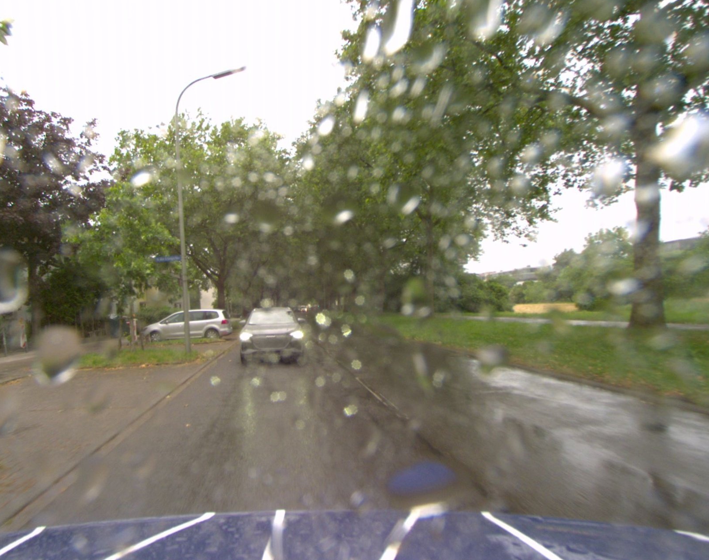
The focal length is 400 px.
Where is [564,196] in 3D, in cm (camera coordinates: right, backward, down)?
(763, -1719, -305)

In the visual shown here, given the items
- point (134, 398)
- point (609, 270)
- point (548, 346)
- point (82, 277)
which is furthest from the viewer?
point (609, 270)

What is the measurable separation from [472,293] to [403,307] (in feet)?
30.0

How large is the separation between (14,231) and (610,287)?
2123 inches

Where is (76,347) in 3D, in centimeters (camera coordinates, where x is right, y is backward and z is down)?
(-1452, -1840, 343)

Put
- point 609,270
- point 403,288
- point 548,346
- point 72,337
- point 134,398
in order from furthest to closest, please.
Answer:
1. point 403,288
2. point 609,270
3. point 72,337
4. point 548,346
5. point 134,398

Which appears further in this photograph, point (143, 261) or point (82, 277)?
point (82, 277)

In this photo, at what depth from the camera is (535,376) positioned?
9.36m

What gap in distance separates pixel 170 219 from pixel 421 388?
2154cm

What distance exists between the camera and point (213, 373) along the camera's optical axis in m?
10.1

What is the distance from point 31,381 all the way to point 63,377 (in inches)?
32.0

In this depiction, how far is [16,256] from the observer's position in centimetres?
1492

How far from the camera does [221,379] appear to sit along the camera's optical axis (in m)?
9.12

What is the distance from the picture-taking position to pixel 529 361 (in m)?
10.6

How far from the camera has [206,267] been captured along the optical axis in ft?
117

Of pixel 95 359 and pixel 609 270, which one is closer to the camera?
pixel 95 359

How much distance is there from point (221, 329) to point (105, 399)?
12677mm

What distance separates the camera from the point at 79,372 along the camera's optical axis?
1017 centimetres

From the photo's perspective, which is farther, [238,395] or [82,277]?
[82,277]

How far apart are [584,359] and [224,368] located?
886 centimetres

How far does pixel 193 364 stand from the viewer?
37.2 feet

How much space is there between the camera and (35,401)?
694 centimetres

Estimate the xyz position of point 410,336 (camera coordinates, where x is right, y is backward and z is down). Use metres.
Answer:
(2.34, -19.07, 2.61)
